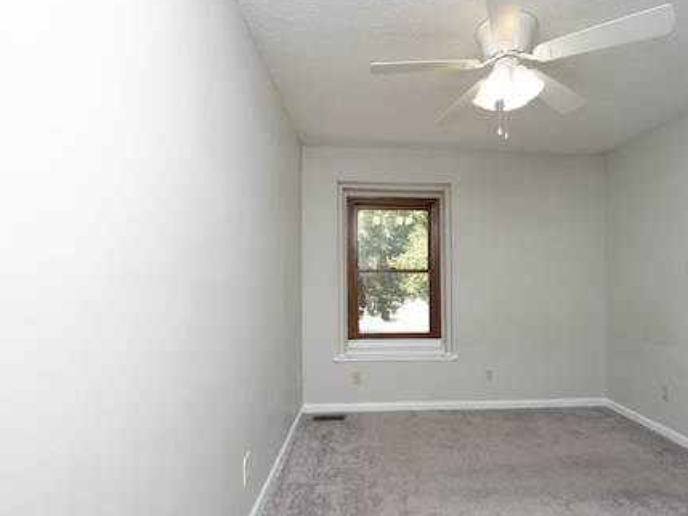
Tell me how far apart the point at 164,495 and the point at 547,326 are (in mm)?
3242

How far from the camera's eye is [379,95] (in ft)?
7.87

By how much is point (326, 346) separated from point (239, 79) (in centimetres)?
229

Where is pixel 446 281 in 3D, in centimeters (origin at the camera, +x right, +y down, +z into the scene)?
(97, 22, 342)

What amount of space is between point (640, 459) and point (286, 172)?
2.99 meters

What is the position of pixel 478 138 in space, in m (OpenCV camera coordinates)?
(1.13, -0.98, 3.08)

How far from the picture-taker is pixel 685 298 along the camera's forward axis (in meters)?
2.38

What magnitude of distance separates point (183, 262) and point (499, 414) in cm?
297

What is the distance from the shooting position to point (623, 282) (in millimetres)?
3029

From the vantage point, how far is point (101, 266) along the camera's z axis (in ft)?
2.77

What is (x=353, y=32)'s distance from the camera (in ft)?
5.92

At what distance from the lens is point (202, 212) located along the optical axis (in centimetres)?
133

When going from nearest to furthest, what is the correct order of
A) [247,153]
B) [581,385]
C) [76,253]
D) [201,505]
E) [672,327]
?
[76,253] → [201,505] → [247,153] → [672,327] → [581,385]

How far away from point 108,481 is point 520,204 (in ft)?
11.3

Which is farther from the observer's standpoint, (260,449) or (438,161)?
(438,161)

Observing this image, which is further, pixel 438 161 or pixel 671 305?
pixel 438 161

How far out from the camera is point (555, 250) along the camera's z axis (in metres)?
3.32

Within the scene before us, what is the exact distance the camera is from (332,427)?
9.75 feet

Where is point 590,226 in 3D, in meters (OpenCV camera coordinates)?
(2.30, -0.28, 3.31)

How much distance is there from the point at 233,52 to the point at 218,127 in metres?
0.39

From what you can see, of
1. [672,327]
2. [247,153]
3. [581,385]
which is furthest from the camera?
[581,385]

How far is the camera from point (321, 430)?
9.58 feet

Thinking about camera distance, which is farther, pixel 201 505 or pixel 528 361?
pixel 528 361
